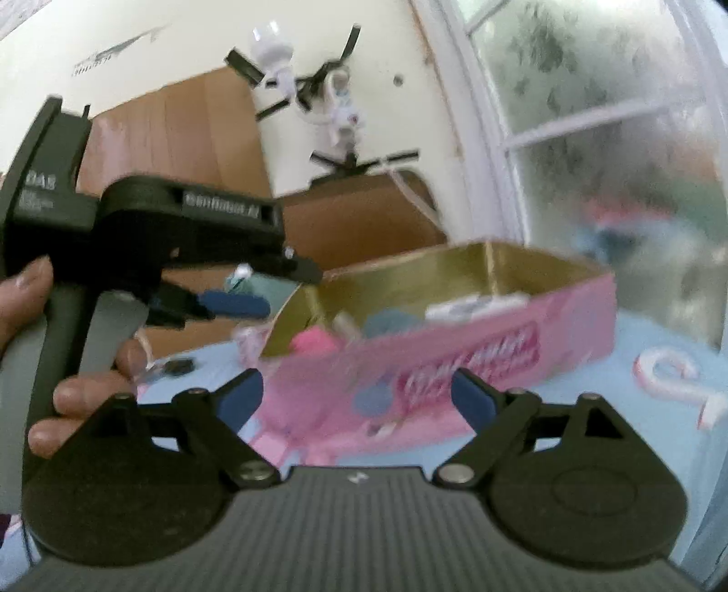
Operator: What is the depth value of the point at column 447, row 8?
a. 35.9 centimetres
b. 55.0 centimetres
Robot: b
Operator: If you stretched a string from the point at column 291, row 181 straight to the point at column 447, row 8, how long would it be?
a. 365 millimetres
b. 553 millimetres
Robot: b
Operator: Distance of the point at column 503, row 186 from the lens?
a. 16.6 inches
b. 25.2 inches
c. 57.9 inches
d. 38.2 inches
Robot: b
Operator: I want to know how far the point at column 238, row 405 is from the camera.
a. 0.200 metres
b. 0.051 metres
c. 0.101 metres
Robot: c
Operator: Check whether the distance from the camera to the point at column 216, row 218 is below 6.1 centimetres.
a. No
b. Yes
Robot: a
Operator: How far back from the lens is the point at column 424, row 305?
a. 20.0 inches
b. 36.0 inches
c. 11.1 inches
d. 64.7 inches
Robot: a
